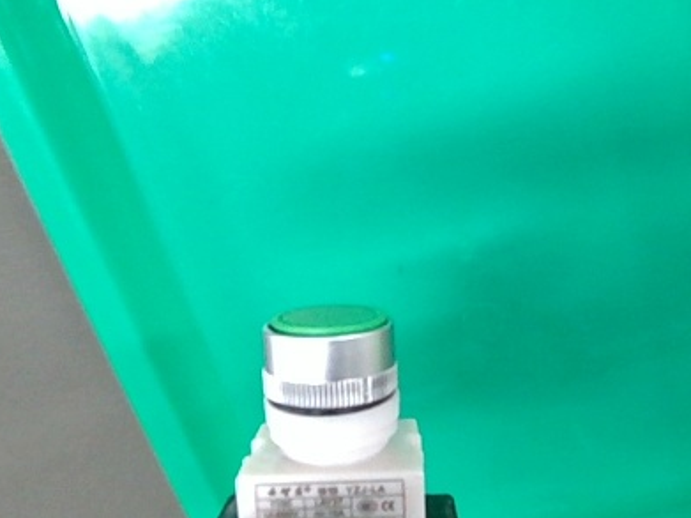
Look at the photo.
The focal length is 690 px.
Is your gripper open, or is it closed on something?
It looks closed on an object.

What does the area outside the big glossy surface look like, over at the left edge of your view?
Plain and grey.

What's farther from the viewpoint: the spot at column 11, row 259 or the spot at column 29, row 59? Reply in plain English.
The spot at column 11, row 259 is further.

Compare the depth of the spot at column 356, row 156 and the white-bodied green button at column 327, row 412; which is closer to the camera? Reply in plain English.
The white-bodied green button at column 327, row 412 is nearer.

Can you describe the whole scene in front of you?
I see a push button with a round green top, a ribbed silver metal collar and a white body with a printed label, at the bottom of my view. Behind it is a shiny green surface with a raised edge, like a tray or bin, with light reflecting off it. A plain grey area shows on the left.

